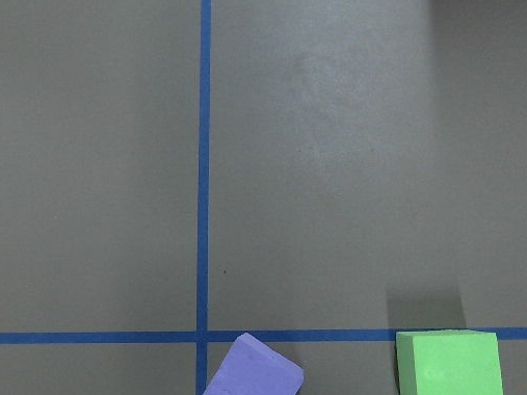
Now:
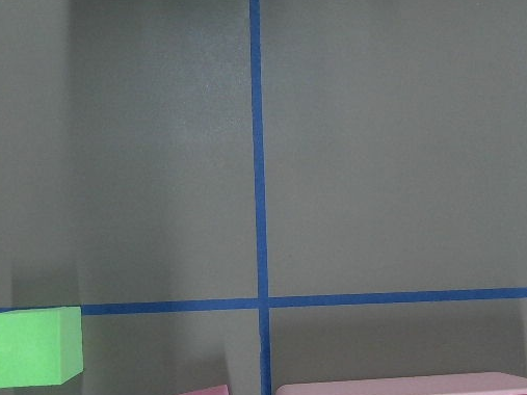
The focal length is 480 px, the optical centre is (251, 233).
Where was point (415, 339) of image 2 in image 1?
out of view
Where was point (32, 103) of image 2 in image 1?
[398, 109]
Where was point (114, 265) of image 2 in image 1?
[503, 284]
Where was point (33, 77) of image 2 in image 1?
[397, 82]
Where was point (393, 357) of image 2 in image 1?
out of view
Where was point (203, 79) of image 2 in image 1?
out of view
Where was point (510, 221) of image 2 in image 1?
out of view
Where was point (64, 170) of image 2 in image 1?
[438, 180]
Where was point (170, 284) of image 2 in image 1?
out of view
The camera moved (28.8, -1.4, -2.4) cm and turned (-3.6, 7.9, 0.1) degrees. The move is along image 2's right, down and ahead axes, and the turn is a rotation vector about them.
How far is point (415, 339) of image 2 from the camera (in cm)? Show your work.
Match in image 1: out of view, so can't triangulate
Depth by eye ≈ 46.3 cm
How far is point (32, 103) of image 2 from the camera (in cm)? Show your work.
Match in image 1: (398, 109)
Lens distortion: small
Without the rotation = (398, 109) rotated by (3.6, -7.9, -0.1) degrees = (330, 81)
Disparity in x = 330 - 32 = 298 px
Pixels from centre = 330 - 251 = 79 px
Depth = (focal length · move right - pixels from centre · move ahead) / disparity = (480 · 28.8 - 79 · (-2.4)) / 298 = (13824 - (-189.6)) / 298 = 14013.6 / 298 = 47.0 cm
